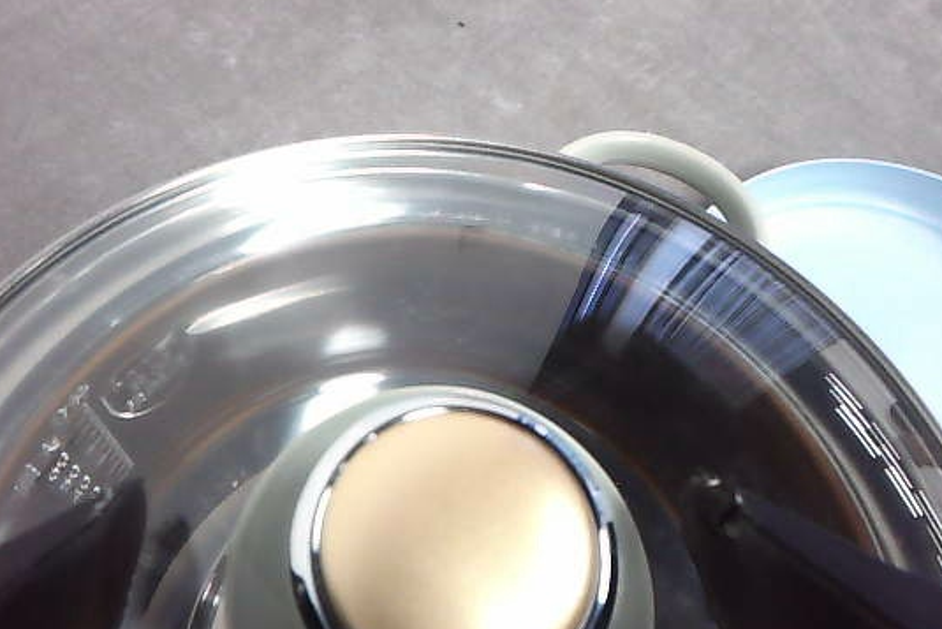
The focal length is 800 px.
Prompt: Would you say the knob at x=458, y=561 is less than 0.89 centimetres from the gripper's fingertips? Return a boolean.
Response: False

